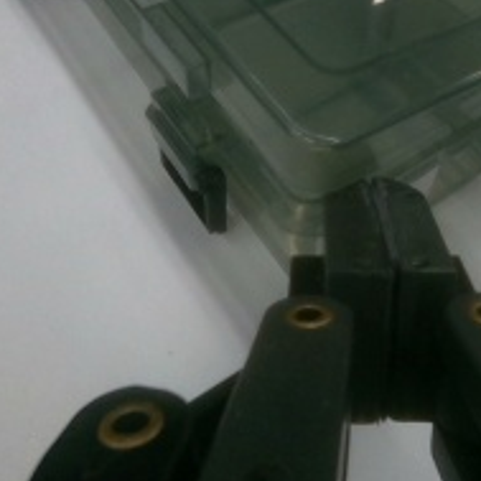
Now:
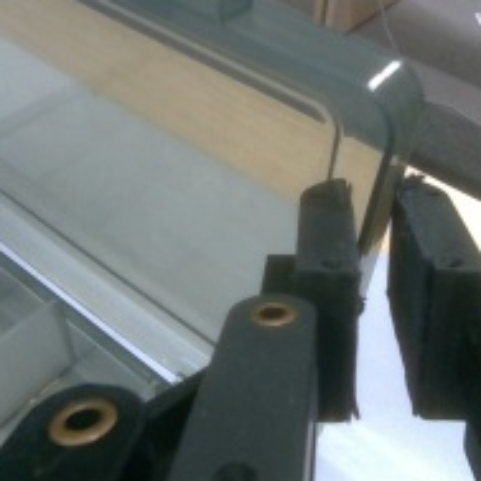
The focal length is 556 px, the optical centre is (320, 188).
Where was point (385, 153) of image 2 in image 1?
moved
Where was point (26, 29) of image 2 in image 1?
out of view
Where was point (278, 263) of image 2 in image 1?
on the gripper
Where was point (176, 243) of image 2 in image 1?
out of view
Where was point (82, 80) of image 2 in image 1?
out of view
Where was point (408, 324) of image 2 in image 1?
on the gripper
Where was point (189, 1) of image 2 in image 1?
out of view
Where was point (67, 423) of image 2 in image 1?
on the gripper
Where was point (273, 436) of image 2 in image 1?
on the gripper
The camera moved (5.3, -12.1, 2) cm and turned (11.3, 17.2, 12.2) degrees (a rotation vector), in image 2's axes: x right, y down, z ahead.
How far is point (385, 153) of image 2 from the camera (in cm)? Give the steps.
In image 1: it moved, so can't triangulate
Estimated depth ≈ 9.4 cm
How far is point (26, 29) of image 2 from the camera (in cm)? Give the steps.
In image 1: out of view, so can't triangulate
Estimated depth ≈ 16.4 cm
